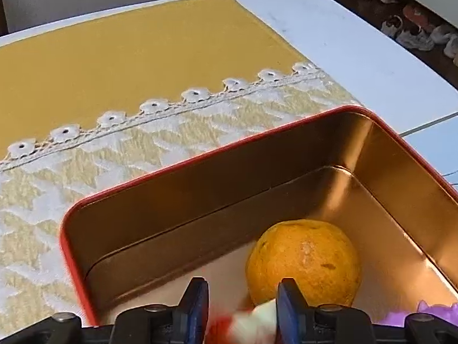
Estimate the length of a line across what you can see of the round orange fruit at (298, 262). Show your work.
Physical span ≈ 5.0 cm
Edge pixels: (247, 262), (359, 262)
Span in pixels = 359 - 247 = 112 px
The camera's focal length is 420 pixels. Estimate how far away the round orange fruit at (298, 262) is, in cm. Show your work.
Depth = focal length · physical span / span in pixels = 420 · 5.0 / 112 = 18.8 cm
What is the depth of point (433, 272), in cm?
23.3
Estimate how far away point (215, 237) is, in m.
0.24
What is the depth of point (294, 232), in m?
0.18
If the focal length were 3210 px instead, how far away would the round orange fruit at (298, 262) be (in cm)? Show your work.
Depth = focal length · physical span / span in pixels = 3210 · 5.0 / 112 = 143.3 cm
